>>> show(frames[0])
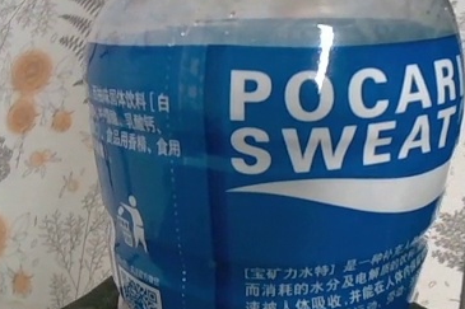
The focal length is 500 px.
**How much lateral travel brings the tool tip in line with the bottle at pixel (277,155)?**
right 0.3 cm

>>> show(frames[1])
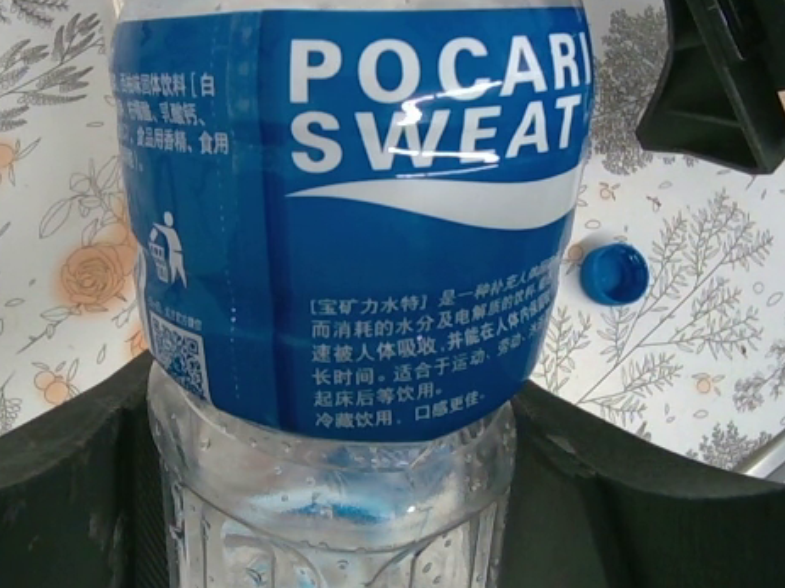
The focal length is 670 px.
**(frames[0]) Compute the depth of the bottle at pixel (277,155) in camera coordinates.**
6.2 cm

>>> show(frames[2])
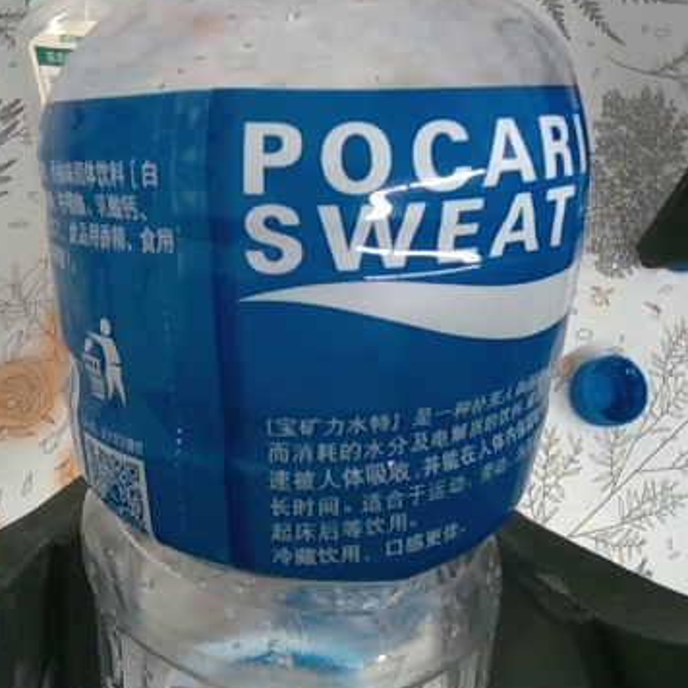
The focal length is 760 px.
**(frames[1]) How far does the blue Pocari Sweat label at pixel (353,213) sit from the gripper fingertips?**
8.6 cm

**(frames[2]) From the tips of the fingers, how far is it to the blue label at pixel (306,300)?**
8.7 cm

